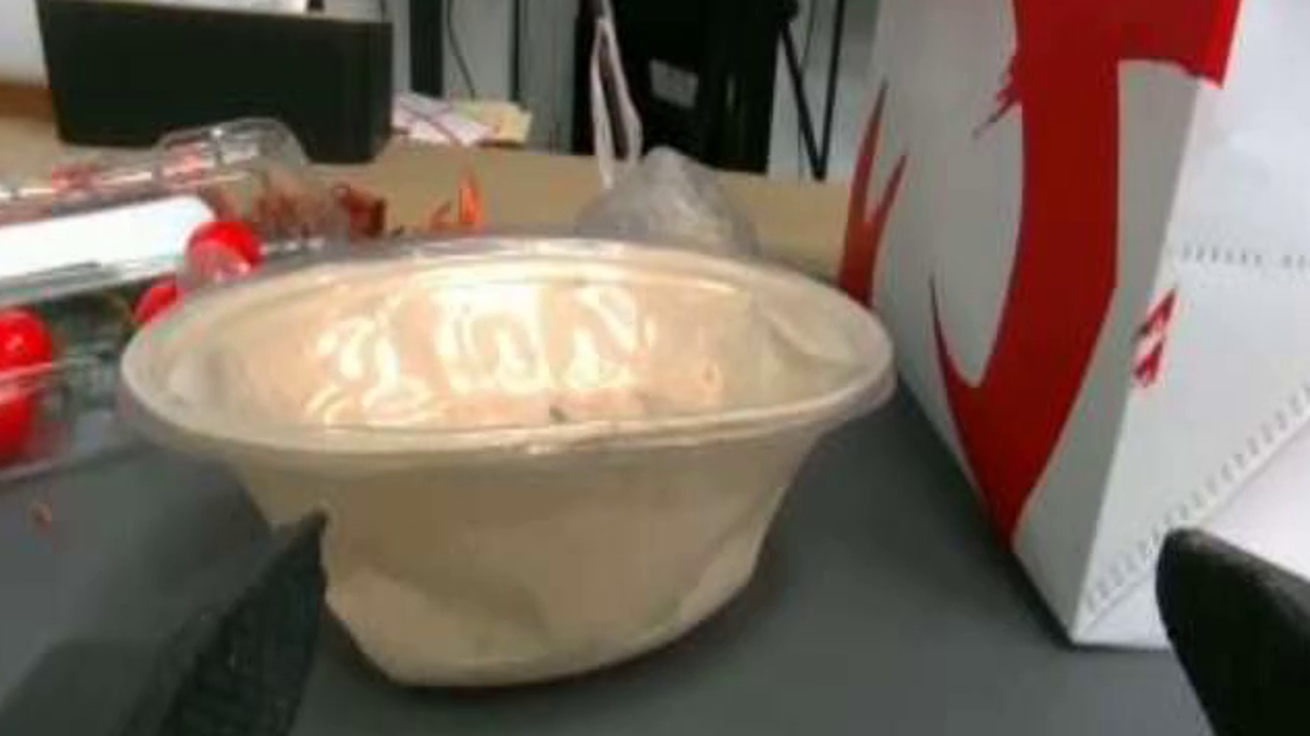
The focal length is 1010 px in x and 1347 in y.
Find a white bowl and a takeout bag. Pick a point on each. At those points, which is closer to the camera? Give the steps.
White bowl: pixel (548, 438), depth ≈ 22.5 cm
Takeout bag: pixel (1246, 195), depth ≈ 27.5 cm
Compare the depths: 22.5 < 27.5
Closer: white bowl
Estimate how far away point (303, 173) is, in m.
0.533
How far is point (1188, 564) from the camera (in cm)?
11.4
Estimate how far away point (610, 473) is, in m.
0.239
